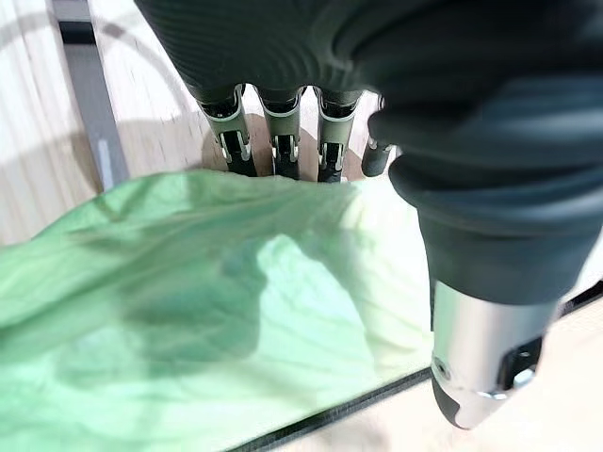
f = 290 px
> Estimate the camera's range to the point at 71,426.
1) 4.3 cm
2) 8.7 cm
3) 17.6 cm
2
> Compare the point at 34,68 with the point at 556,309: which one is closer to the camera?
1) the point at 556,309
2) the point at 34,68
1
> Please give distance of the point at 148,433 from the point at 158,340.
2.7 cm
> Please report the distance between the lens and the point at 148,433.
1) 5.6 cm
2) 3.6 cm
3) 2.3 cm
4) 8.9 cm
4
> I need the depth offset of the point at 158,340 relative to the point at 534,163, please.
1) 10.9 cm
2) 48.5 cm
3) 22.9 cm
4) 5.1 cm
4
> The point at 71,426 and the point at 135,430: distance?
1.8 cm
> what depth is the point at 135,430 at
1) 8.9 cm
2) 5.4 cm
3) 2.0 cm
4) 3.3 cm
1
